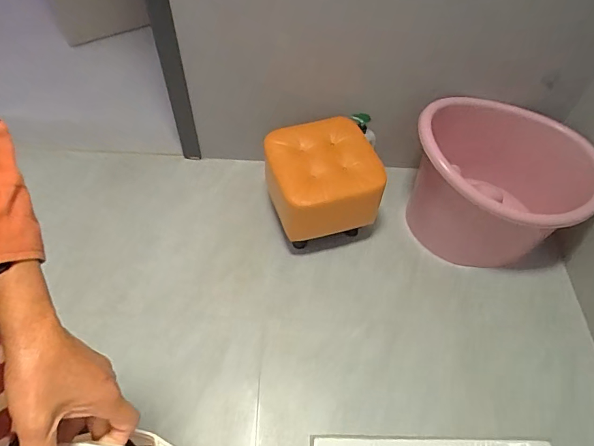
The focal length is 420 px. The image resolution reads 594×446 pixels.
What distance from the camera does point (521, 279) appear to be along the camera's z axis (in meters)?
1.368

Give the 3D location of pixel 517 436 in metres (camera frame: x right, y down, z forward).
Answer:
(0.575, 0.556, 1.109)

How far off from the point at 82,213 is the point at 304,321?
81.1cm

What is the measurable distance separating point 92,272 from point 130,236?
0.163 meters

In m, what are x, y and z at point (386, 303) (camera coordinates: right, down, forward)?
(0.276, 0.249, 1.309)

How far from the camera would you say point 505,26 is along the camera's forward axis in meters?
1.221

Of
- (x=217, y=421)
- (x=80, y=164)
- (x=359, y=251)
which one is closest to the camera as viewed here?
(x=217, y=421)

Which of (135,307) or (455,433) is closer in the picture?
(455,433)

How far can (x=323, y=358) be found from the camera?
1188 mm

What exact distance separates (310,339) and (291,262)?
0.242 m

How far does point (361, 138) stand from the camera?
4.181 feet

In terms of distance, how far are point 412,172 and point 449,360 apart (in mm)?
722

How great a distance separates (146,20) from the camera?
1.884 meters

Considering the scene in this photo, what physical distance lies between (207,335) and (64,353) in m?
0.938

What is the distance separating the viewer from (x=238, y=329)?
1.223 meters

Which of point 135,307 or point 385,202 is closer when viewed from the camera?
point 135,307

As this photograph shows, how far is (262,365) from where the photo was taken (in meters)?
1.163

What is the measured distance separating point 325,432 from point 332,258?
1.668 feet

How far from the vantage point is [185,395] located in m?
1.100

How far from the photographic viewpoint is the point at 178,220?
4.712 ft

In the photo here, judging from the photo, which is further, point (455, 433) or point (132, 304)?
point (132, 304)

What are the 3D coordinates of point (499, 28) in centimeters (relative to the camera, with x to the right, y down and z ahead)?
(58.6, -56.1, 122.9)

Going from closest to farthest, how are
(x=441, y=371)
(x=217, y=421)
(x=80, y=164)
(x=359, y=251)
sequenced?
(x=217, y=421) < (x=441, y=371) < (x=359, y=251) < (x=80, y=164)
